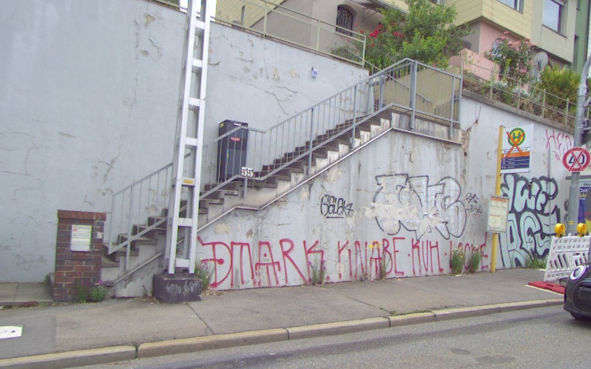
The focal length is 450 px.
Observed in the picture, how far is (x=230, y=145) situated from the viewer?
9.38 metres

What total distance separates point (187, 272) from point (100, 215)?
156cm

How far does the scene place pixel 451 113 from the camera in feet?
37.8

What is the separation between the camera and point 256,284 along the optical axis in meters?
8.05

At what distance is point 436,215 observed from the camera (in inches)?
421

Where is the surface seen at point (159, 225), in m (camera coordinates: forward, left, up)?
(7.20, 2.20, -0.64)

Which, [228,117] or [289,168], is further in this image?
[228,117]

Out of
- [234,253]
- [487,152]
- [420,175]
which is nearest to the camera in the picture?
[234,253]

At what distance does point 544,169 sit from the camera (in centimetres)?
1347

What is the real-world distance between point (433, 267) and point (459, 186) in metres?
2.11

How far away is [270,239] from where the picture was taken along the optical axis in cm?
834

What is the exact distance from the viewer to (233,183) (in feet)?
26.3

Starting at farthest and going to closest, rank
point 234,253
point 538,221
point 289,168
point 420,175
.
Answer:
point 538,221 → point 420,175 → point 289,168 → point 234,253

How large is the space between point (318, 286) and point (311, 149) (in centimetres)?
274

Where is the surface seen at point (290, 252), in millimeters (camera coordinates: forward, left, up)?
(8548, 107, -1252)

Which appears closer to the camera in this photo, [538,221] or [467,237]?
[467,237]

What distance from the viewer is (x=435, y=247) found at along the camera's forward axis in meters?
10.6

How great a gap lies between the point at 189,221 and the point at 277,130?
403cm

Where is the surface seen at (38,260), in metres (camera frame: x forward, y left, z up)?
(7.59, 4.44, -1.25)

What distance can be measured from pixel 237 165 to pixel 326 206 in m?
1.95

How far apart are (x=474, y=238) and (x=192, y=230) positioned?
24.5 ft

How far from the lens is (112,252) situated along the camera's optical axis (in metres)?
6.81

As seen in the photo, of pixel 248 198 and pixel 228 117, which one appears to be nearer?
pixel 248 198
